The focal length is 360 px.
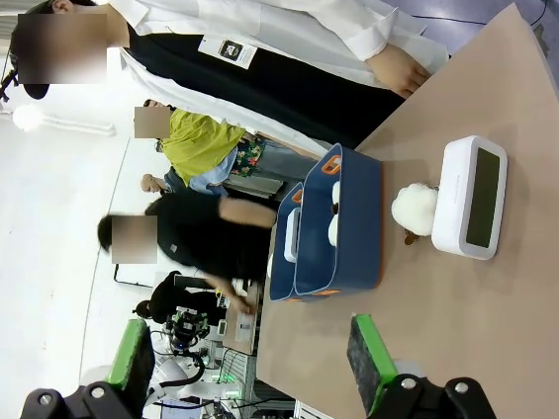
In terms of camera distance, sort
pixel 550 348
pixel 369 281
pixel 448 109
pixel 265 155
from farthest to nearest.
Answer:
1. pixel 265 155
2. pixel 369 281
3. pixel 448 109
4. pixel 550 348

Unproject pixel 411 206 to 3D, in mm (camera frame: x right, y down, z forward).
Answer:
(193, -6, 501)

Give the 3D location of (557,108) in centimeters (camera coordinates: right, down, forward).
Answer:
(30.8, -11.7, 30.1)

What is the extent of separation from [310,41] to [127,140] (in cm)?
468.5

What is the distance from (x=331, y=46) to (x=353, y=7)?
99 mm

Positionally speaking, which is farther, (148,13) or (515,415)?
(148,13)

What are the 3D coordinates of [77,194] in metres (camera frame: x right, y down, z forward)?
(-2.708, -0.230, 4.291)

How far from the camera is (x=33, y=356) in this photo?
3.45 m

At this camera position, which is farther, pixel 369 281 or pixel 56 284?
pixel 56 284

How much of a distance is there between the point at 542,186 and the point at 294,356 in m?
0.80

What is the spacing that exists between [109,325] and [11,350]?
1.43 metres

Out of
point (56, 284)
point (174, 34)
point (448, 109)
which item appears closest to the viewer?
point (448, 109)

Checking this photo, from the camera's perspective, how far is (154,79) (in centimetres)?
77.6

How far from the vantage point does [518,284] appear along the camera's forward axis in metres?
0.33

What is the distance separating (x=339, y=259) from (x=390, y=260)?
3.71 inches

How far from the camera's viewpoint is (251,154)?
2.23m

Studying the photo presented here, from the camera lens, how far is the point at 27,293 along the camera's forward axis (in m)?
3.67

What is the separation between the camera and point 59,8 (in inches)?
24.97

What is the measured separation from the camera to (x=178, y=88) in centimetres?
77.9

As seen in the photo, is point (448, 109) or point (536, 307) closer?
point (536, 307)

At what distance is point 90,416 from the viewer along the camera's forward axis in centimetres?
8.0

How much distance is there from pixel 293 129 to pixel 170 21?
1.245ft

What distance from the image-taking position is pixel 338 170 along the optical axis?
756 mm
